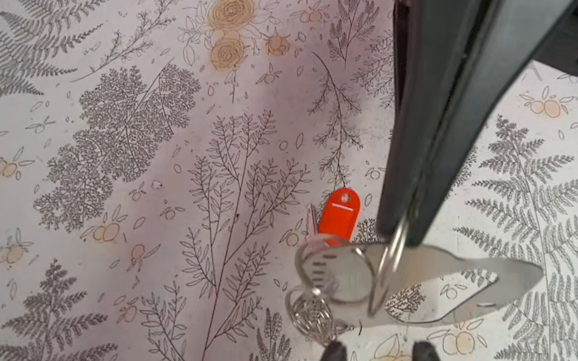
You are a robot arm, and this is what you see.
Question: Depth reading at the spot at 114,161? A rough figure will do.
Answer: It's 0.32 metres away.

Question: Between the spot at 24,291 and the spot at 556,137, what's the distance? A rough figure will do.
Answer: My estimate is 0.35 metres.

Question: What's the depth to the spot at 300,2? A rough figure will do.
Answer: About 0.34 metres from the camera.

Question: Which is further into the scene, the spot at 163,169 or the spot at 555,175?
Answer: The spot at 163,169 is more distant.

Question: Estimate the camera's range to the spot at 556,137. A rough figure will do.
Answer: The depth is 0.24 metres.

Question: How much farther off is the spot at 24,291 than the spot at 498,38? A rough figure will do.
Answer: By about 0.23 metres.

Question: How far is the spot at 300,2 to the spot at 555,175? A rough figure will do.
Answer: Close to 0.24 metres.

